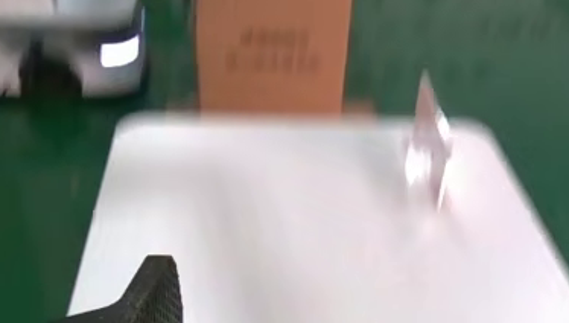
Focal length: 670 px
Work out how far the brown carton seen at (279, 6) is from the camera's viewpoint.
Approximately 1.85 m.
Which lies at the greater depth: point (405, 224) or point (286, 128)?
Probably point (286, 128).
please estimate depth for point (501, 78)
It's roughly 2.87 m from the lens.
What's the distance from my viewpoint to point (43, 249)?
1.90 m.
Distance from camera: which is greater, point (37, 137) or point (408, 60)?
Point (408, 60) is more distant.
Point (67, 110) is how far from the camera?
About 2.51 m from the camera.
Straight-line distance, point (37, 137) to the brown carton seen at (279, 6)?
roughly 1.03 m
